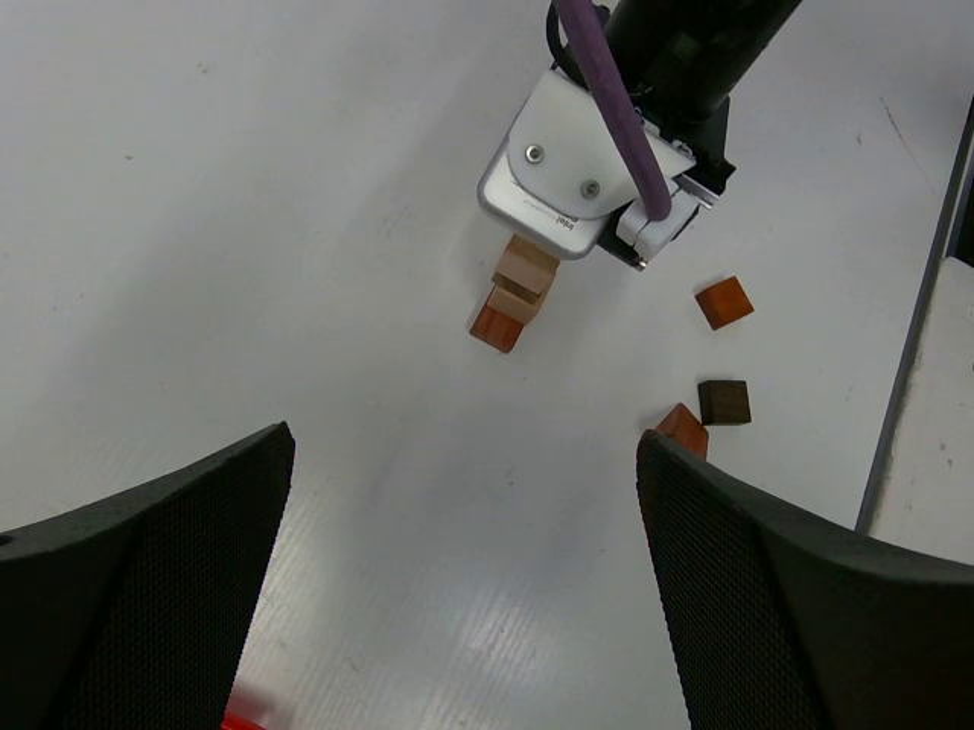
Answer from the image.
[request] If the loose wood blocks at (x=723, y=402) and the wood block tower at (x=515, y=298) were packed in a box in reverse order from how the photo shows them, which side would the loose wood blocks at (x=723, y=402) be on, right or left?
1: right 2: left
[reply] 2
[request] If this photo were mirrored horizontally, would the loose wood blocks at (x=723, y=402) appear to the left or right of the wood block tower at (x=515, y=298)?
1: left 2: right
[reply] 1
